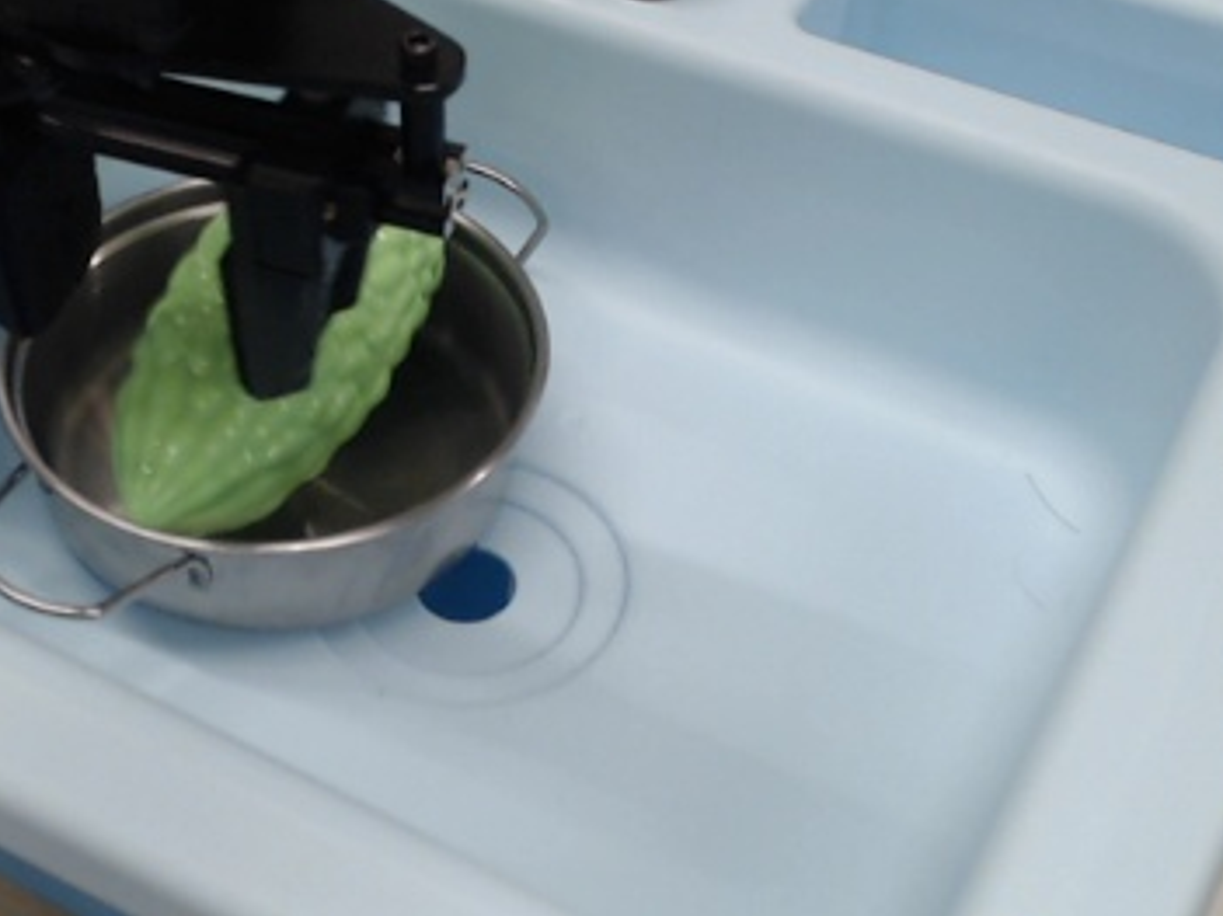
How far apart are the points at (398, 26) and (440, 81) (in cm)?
1.3
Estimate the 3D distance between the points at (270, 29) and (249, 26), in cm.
0.3
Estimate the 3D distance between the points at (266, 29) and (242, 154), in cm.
2.2
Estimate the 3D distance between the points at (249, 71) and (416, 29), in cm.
2.4
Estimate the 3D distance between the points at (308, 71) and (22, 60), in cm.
5.6
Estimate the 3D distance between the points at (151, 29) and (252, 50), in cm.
1.4
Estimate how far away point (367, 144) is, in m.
0.30
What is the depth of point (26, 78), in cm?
31.5
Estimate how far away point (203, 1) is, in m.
0.29
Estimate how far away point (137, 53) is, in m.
0.29
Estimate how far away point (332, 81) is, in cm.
28.6
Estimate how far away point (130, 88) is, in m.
0.31
